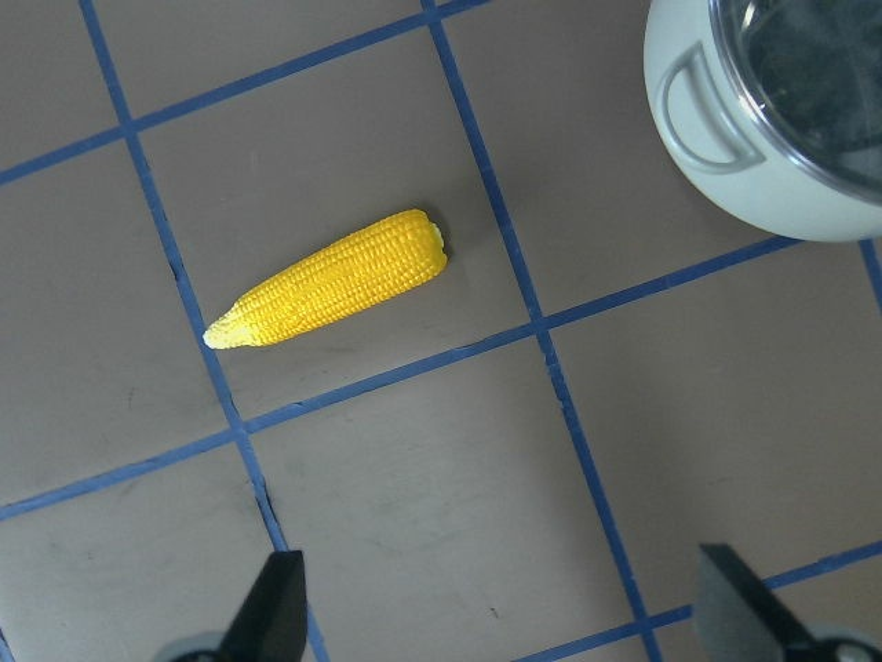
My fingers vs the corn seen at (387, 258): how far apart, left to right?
left by 5.1 cm
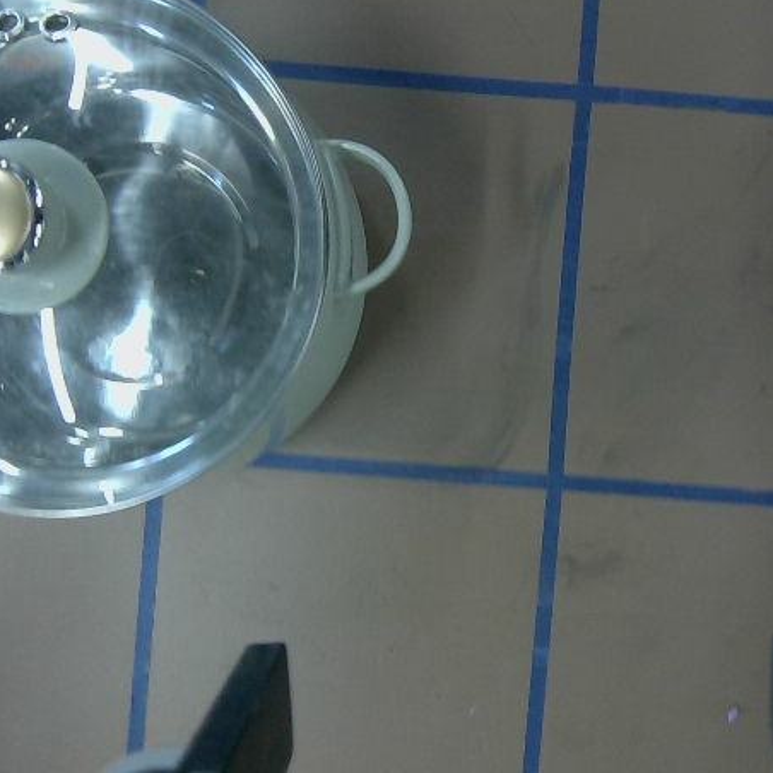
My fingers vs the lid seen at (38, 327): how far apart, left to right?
left by 23.7 cm
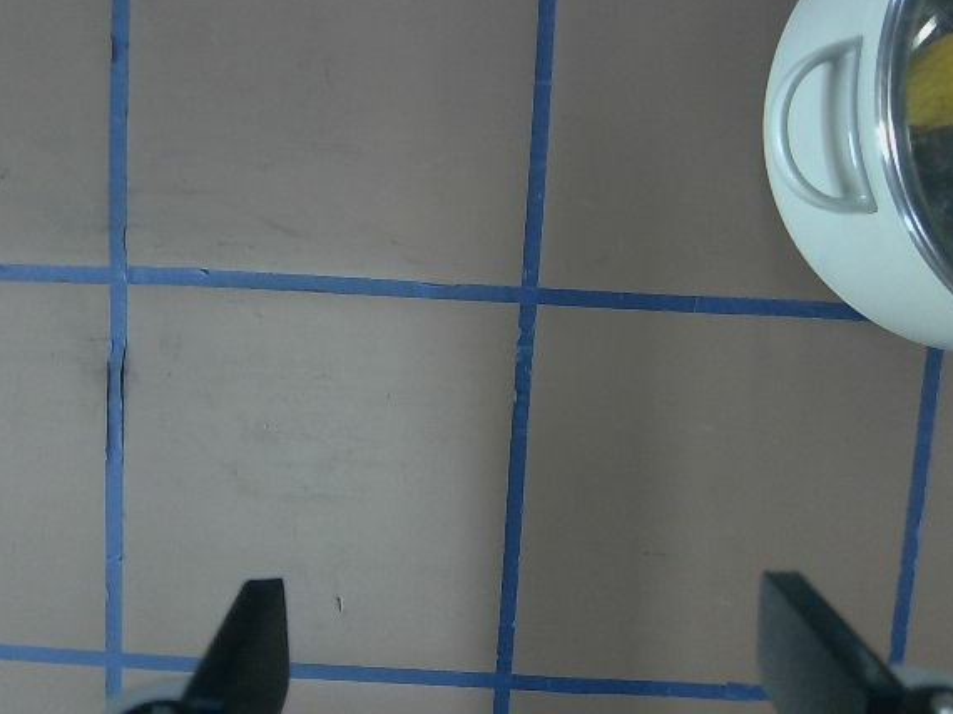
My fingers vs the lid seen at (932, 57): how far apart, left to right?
right by 21.1 cm
